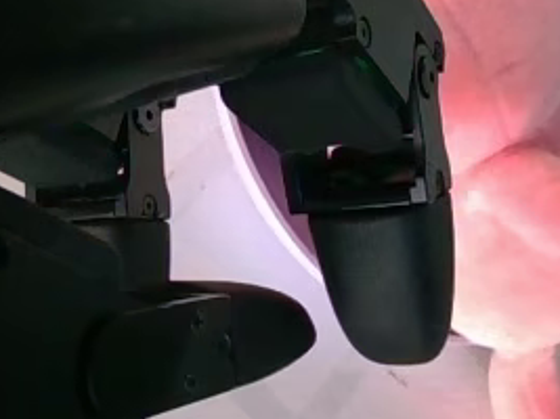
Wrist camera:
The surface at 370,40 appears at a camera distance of five inches.
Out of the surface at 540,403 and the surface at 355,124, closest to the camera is the surface at 355,124.
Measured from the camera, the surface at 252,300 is five inches away.
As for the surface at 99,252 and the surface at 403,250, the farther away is the surface at 403,250.
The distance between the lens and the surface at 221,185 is eleven inches.
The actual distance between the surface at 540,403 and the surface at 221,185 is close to six inches.
